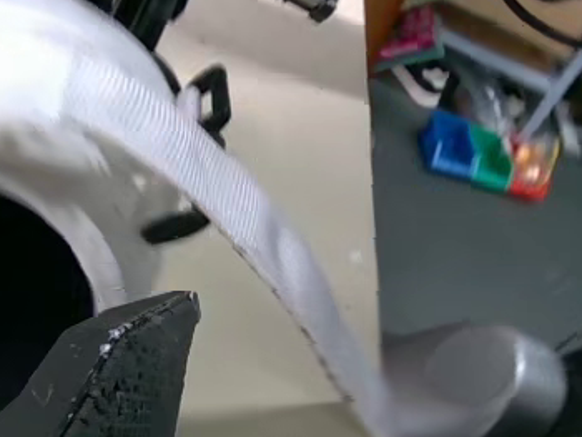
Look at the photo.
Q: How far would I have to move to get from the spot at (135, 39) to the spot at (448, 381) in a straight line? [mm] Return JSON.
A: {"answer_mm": 312}
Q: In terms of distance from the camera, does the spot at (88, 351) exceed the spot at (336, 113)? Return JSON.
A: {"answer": false}
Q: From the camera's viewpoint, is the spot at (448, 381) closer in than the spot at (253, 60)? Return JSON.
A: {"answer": false}
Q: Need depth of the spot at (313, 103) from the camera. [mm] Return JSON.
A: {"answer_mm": 335}
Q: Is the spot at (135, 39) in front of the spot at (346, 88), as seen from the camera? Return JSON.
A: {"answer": true}
